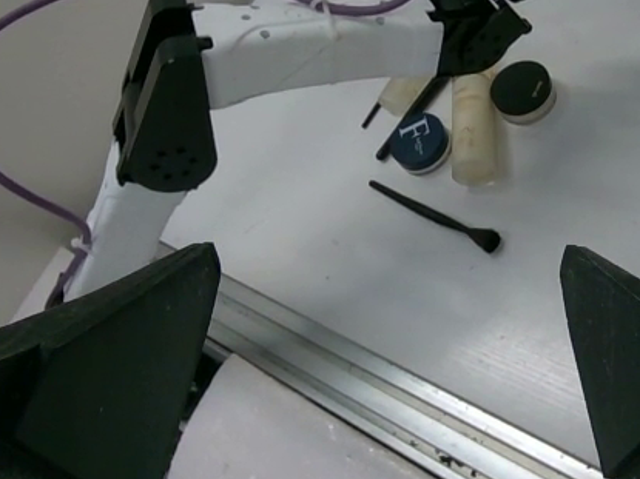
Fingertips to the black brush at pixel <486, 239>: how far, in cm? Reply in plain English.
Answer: The black brush at pixel <486, 239> is located 42.0 cm from the end effector's fingertips.
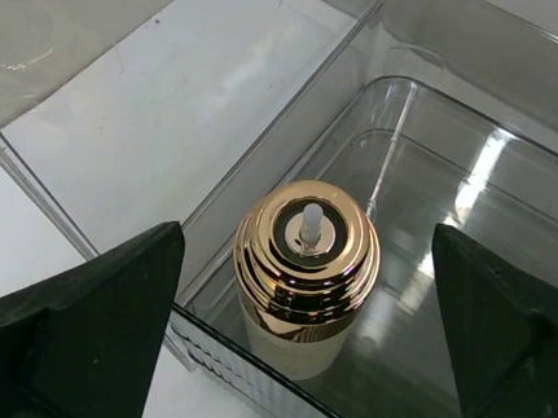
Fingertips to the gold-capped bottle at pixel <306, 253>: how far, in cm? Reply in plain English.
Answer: The gold-capped bottle at pixel <306, 253> is located 3.6 cm from the end effector's fingertips.
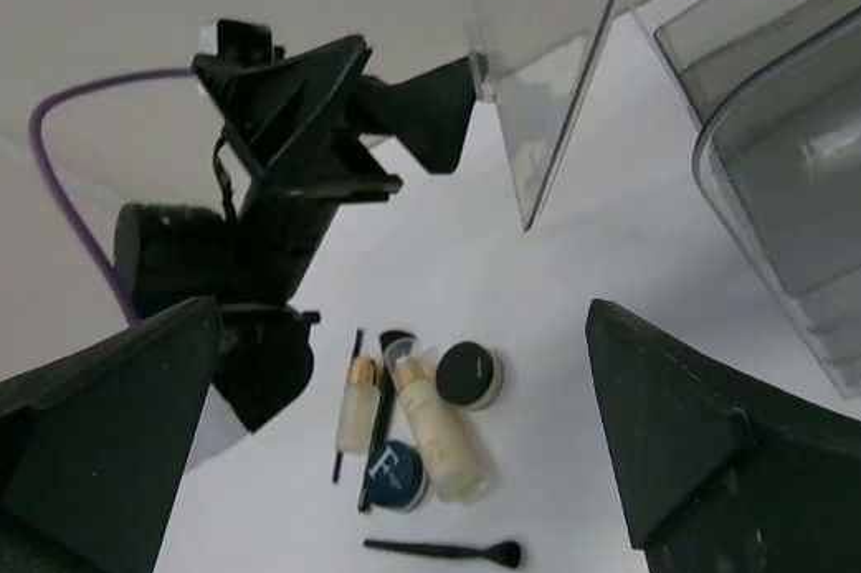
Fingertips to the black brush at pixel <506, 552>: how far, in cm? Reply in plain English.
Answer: The black brush at pixel <506, 552> is located 44.5 cm from the end effector's fingertips.
